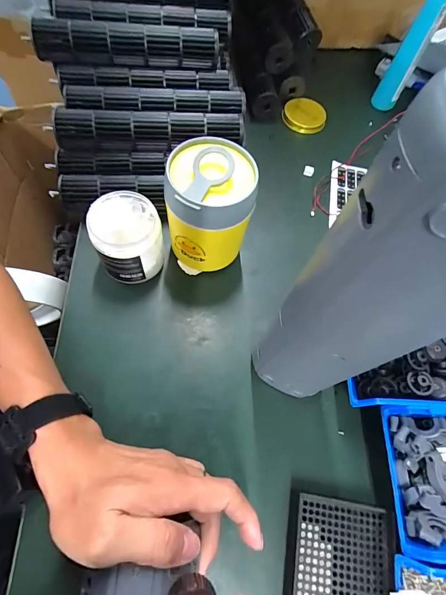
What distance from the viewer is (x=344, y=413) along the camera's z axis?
0.363 metres

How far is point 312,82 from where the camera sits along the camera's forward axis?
2.273ft

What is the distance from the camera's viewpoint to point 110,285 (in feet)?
1.297

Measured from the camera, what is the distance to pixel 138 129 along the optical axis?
0.411 m

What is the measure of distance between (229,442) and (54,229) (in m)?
1.007

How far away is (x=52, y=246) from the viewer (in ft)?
3.621

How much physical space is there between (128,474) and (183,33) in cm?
51.5

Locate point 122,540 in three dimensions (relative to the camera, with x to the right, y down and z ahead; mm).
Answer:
(-62, 149, 214)

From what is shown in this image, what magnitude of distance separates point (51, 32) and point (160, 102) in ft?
0.488

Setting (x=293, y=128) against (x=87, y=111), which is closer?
(x=87, y=111)

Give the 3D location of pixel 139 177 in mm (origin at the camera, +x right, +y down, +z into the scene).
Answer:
(-105, -152, 420)

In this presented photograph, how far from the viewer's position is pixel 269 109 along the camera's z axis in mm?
532

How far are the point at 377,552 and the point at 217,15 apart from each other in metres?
0.647

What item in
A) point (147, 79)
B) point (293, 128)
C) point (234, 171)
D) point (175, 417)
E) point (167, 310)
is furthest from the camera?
point (293, 128)

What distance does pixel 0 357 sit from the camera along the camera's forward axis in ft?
0.931

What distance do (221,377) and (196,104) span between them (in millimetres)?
350

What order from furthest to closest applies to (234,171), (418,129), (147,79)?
(147,79)
(234,171)
(418,129)

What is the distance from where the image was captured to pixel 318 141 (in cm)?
53.9

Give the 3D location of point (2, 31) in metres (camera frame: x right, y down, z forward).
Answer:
(-0.611, -0.739, 0.912)

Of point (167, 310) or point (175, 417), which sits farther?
point (167, 310)

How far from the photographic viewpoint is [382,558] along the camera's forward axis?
0.988 ft

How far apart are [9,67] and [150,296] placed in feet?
3.620

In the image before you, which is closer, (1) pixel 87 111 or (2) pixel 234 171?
(2) pixel 234 171
